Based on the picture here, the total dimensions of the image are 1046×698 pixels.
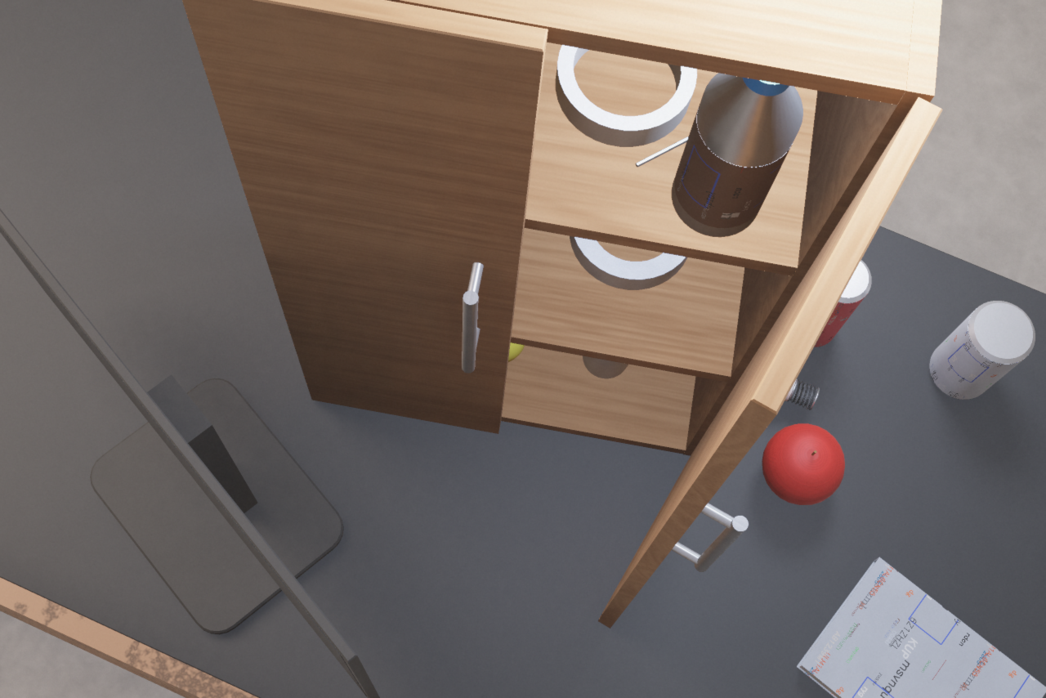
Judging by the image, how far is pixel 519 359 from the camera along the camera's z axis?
54.48 inches

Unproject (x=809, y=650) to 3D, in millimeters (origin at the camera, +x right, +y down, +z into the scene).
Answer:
(280, 294, 1312)

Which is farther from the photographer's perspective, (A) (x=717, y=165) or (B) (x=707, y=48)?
(A) (x=717, y=165)

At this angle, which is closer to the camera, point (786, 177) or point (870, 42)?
point (870, 42)

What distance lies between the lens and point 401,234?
0.945 metres

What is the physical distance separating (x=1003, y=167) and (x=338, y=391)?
151.0 centimetres

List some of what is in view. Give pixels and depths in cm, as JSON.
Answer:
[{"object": "book", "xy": [908, 648], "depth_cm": 130.0}]

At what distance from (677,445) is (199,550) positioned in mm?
484

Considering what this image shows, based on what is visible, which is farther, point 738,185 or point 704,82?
point 704,82

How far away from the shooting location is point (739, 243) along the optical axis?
3.030 ft

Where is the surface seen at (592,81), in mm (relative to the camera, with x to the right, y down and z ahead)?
(50, -191, 961)

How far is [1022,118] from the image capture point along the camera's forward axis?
2.406m

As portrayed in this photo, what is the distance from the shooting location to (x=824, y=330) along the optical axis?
4.490ft

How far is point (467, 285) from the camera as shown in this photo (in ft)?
3.322

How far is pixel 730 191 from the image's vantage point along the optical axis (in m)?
0.859

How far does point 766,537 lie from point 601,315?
0.342 meters

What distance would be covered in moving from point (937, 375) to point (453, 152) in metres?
0.761

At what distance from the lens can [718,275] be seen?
1171 mm
